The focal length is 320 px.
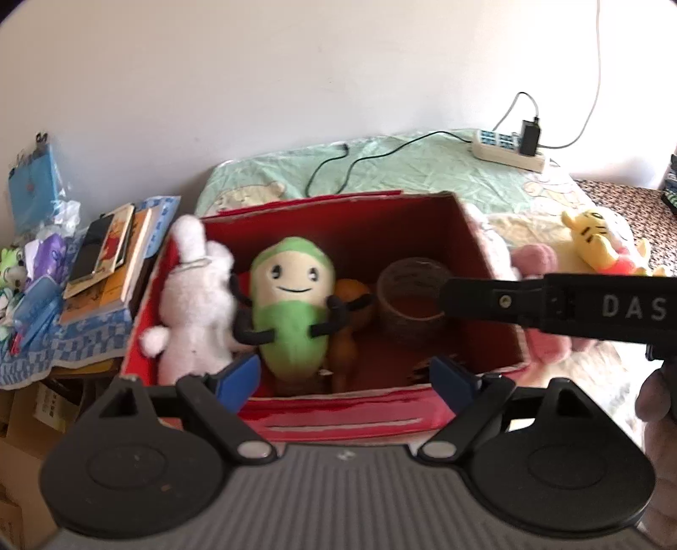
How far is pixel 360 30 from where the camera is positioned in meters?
0.465

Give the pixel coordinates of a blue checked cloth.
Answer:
[81,342]

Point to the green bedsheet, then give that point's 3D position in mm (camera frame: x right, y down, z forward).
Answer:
(402,169), at (96, -206, 555)

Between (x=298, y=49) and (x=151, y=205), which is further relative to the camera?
(x=151, y=205)

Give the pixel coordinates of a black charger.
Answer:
(530,136)

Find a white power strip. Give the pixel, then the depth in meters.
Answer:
(510, 151), 0.530 meters

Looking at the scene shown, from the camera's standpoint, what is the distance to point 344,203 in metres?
0.292

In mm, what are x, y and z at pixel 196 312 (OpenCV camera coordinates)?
(-124, 25, 233)

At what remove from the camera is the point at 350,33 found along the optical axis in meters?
0.468

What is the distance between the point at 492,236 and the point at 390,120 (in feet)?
1.408

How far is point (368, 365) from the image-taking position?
30.5cm

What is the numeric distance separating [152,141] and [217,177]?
0.200m

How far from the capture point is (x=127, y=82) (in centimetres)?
43.7

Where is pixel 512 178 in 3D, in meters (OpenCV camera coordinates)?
(0.308, -0.195, 0.522)

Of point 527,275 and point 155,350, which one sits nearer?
point 155,350

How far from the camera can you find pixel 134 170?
23.70 inches

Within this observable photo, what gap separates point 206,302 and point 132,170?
62.1 cm

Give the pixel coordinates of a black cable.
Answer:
(346, 149)

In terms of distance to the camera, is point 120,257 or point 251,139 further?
point 251,139

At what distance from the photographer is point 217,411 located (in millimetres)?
73

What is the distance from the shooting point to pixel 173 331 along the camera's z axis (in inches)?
9.06

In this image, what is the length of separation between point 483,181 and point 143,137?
0.728 m
